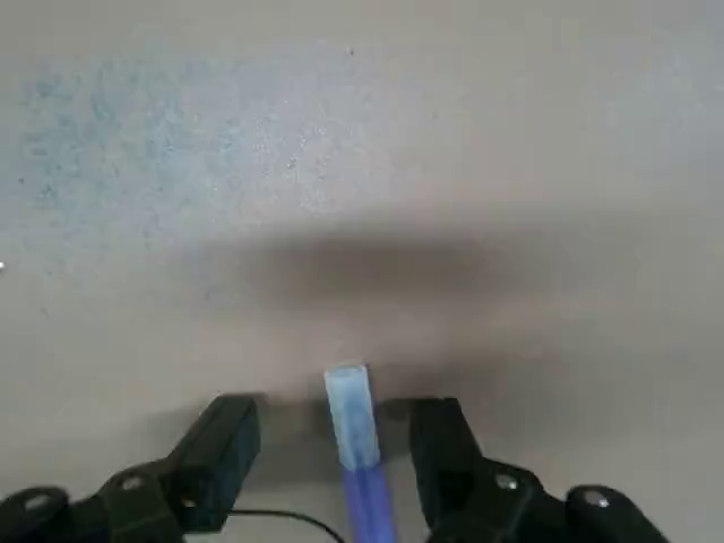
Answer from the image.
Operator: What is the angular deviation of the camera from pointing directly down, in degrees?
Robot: 7
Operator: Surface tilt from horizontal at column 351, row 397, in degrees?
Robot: 4
